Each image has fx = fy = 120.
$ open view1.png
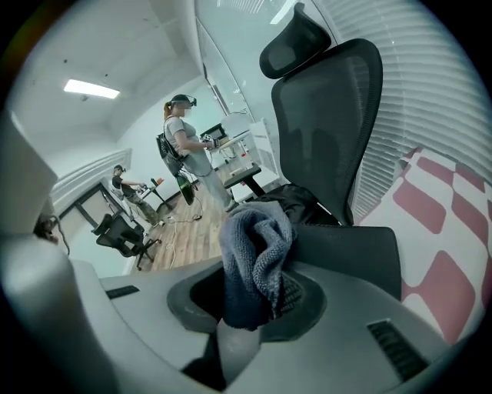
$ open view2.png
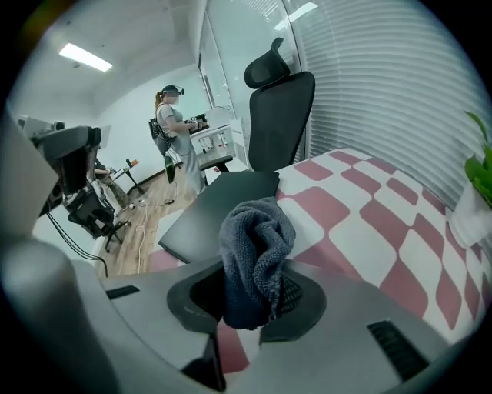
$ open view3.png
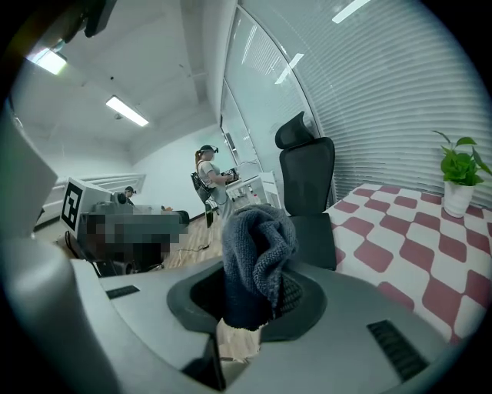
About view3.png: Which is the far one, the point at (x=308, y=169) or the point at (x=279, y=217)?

the point at (x=308, y=169)

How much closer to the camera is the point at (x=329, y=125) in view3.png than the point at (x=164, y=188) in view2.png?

166.5 cm

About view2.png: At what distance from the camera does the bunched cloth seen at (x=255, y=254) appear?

~7.8 cm

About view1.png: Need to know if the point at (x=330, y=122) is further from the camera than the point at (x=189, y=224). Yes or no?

no

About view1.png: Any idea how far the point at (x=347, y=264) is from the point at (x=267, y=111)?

~103.6 cm

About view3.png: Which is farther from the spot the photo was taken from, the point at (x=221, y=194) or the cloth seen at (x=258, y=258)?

the point at (x=221, y=194)

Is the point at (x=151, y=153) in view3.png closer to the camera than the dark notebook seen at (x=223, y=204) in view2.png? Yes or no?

no

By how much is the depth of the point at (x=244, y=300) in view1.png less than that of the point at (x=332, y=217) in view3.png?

26.2 cm

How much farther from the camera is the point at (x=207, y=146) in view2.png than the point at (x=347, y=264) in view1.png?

240.2 cm

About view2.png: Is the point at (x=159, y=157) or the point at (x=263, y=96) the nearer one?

the point at (x=263, y=96)

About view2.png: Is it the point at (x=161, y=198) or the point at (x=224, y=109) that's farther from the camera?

the point at (x=161, y=198)

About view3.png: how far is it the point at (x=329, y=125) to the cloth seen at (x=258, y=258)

~74.8 cm

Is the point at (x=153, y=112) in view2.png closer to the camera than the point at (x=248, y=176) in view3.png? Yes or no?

no

